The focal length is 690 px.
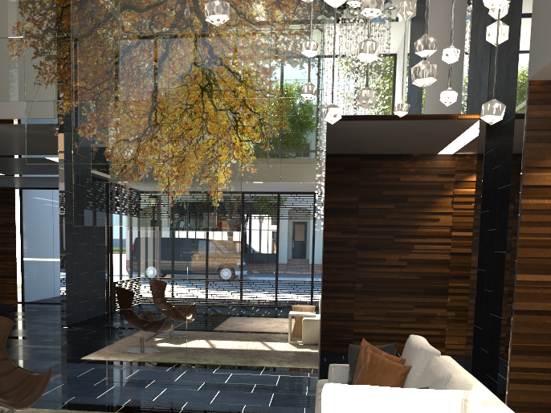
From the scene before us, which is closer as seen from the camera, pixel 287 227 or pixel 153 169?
pixel 153 169

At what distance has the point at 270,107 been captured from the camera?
6353 millimetres

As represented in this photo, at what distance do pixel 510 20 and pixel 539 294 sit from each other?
2.40 metres

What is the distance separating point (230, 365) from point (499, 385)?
2699 millimetres

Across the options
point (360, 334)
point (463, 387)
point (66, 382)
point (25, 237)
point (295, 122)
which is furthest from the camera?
point (25, 237)

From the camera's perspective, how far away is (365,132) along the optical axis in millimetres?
8304

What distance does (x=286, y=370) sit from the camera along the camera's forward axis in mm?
7119

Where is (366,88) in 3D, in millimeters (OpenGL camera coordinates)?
(186, 237, -1523)

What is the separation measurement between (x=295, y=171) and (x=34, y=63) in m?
2.68

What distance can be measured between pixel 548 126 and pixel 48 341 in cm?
754

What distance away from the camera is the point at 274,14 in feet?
21.0

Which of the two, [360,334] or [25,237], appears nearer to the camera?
[360,334]

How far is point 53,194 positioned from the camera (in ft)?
55.0

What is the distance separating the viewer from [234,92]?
6384 mm

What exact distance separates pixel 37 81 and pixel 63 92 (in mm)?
263

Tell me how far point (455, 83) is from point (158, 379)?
13.9ft

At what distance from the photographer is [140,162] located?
21.0 feet

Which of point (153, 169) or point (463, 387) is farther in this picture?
point (153, 169)

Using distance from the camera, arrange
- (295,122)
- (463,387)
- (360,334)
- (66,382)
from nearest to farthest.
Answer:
(463,387)
(295,122)
(66,382)
(360,334)

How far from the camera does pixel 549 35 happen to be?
209 inches

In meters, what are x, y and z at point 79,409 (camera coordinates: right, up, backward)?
(-1.77, -1.81, -5.96)

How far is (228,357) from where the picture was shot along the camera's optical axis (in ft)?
23.5

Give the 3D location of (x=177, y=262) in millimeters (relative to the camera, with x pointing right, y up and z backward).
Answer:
(-1026, -582, -7264)
